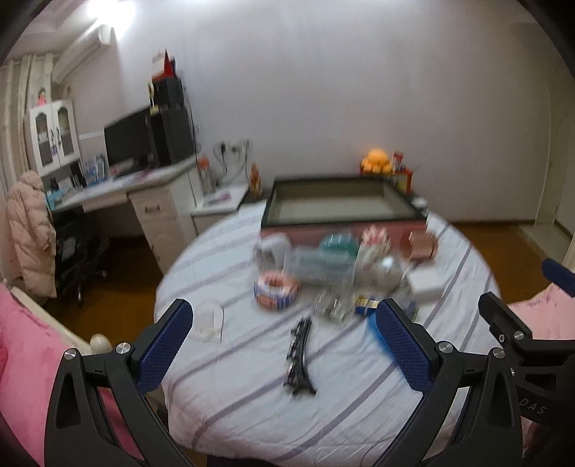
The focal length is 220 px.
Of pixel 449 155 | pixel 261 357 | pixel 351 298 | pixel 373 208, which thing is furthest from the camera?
pixel 449 155

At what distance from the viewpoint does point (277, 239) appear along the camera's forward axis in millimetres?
323

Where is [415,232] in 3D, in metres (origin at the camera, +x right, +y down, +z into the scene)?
(0.215, -0.006, 0.310)

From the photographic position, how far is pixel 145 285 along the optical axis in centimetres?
136.0

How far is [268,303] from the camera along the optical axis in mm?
266

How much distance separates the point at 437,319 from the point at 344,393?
5.66 inches

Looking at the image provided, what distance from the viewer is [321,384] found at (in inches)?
6.74

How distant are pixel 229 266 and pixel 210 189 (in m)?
1.244

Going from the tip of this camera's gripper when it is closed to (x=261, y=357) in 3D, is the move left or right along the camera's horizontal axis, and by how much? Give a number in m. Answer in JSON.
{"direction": "left", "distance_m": 0.021}

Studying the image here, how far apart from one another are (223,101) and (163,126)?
1.488 ft

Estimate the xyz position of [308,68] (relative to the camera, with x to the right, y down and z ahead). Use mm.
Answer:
(174, -1080, 1114)

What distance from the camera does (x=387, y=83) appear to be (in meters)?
1.109

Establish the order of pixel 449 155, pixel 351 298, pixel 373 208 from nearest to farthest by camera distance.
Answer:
pixel 351 298, pixel 373 208, pixel 449 155

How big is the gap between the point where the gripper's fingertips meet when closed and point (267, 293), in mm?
141

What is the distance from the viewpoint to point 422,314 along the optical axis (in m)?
0.216

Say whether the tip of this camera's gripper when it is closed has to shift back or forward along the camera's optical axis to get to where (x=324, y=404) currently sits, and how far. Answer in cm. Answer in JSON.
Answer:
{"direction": "forward", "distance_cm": 2.3}

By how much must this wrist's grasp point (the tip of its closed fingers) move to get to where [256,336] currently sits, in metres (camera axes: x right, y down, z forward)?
(-0.028, 0.077, 0.098)

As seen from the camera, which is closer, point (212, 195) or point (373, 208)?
point (373, 208)

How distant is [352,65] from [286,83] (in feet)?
1.535

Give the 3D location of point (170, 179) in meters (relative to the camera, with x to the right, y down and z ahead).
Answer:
(-0.595, -0.304, 1.053)

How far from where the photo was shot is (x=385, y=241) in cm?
30.9

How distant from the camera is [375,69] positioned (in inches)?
42.00

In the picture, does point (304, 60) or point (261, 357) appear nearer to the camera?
point (261, 357)

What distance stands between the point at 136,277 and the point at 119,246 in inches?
29.01

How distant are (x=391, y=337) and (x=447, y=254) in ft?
1.043

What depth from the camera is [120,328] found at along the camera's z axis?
1.011m

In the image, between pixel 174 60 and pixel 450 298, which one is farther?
pixel 174 60
